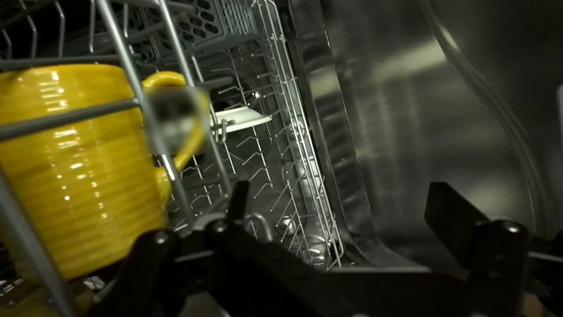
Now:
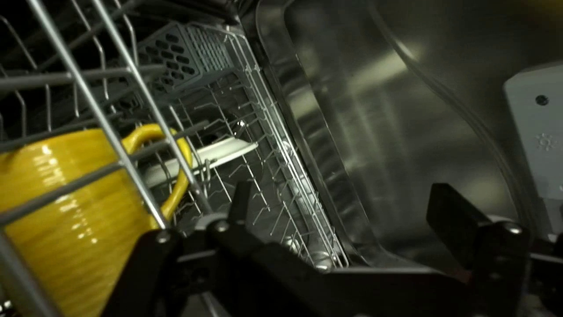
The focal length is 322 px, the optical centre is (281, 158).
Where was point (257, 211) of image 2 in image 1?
[259, 186]
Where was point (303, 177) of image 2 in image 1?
[313, 158]
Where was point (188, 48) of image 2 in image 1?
[214, 5]
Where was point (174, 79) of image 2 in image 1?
[196, 36]
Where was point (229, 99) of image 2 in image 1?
[247, 68]
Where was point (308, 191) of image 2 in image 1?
[315, 173]
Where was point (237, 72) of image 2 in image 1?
[260, 41]
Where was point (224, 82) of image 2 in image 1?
[244, 49]
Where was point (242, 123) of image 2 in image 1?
[257, 95]
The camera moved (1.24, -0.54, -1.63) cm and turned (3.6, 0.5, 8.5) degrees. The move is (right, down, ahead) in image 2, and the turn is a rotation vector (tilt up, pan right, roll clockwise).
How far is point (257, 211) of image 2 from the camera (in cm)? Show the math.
Match in image 1: (259, 186)
Lens distortion: small
Corrected for the turn = (259, 186) rotated by (-3.6, -0.5, -8.5) degrees = (262, 210)
Parallax in x = 262 − 257 = 5 px, too small to triangulate
Depth by eye ≈ 66.3 cm
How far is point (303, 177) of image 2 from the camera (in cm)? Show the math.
Match in image 1: (313, 158)
Lens distortion: small
Corrected for the turn = (313, 158) rotated by (-3.6, -0.5, -8.5) degrees = (311, 174)
Parallax in x = 311 − 303 = 8 px, too small to triangulate
Depth by eye ≈ 66.0 cm
